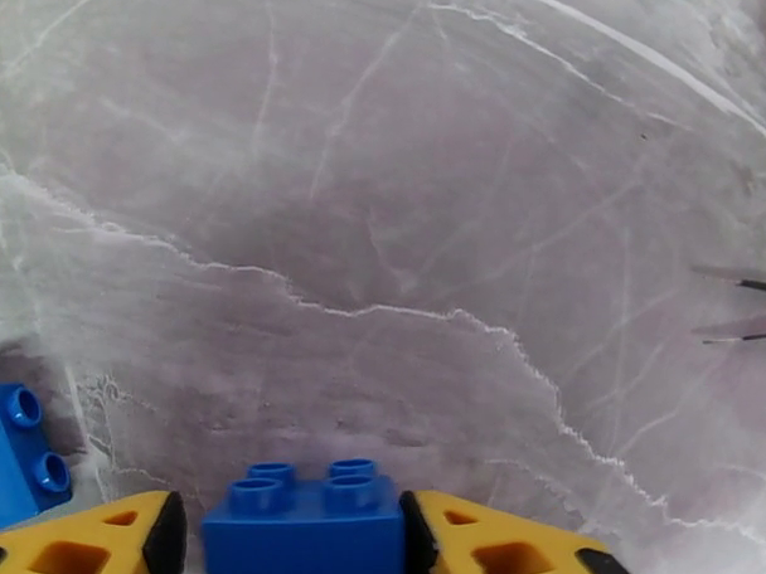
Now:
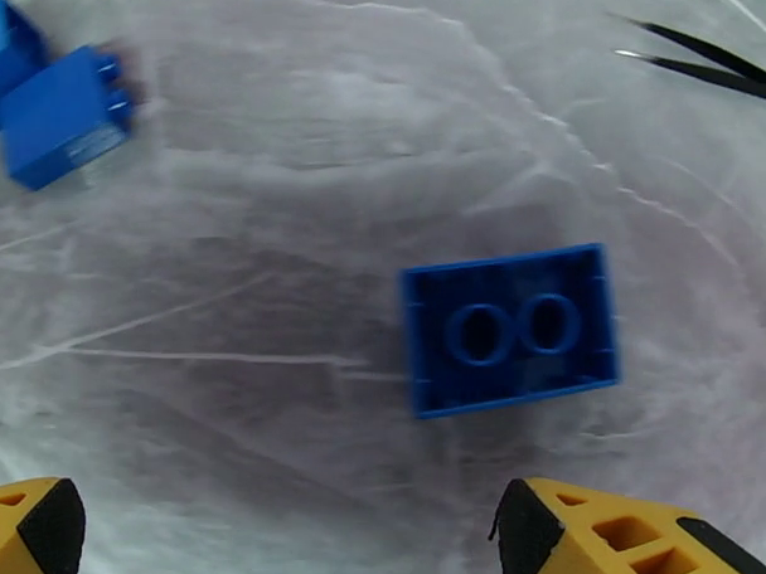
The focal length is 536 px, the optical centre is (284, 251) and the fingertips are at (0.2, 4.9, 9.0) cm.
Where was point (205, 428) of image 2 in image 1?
out of view
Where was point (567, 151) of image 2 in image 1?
[620, 497]
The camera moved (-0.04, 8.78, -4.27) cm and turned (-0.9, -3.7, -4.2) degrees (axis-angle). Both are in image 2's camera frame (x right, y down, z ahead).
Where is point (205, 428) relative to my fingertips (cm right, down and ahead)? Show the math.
Match in image 1: out of view, so can't triangulate
Depth by eye ≈ 13.3 cm
Right of the camera ≈ -2.1 cm
Down from the camera ≈ 4.6 cm
Offset = (right, down, depth) - fingertips = (-2.1, 4.6, 13.3) - (0.2, 4.9, 9.0) = (-2.3, -0.3, 4.3) cm
Is that point where the fingertips would close? no
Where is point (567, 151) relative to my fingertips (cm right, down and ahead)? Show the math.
Match in image 1: (620, 497)
Lens distortion: too large to triangulate
Depth by eye ≈ 13.0 cm
Right of the camera ≈ 7.8 cm
Down from the camera ≈ -2.7 cm
Offset = (right, down, depth) - fingertips = (7.8, -2.7, 13.0) - (0.2, 4.9, 9.0) = (7.6, -7.6, 4.0) cm
Is that point where the fingertips would close? no
